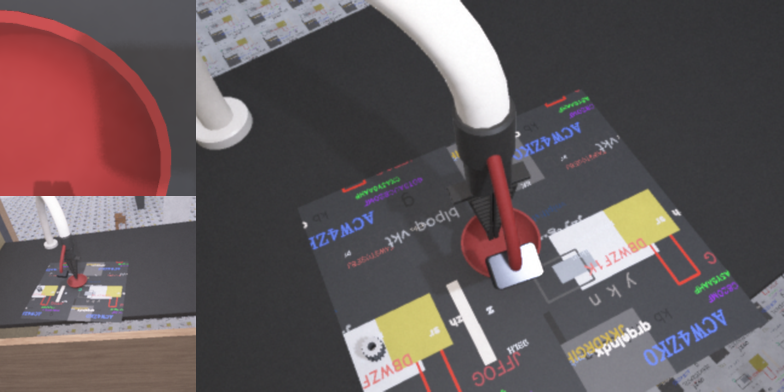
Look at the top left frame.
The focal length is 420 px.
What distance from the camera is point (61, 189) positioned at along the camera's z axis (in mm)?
155

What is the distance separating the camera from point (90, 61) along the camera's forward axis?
0.399 ft

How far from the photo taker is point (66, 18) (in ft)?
0.433

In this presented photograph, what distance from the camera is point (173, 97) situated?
14.9cm

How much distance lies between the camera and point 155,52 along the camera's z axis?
0.141 metres
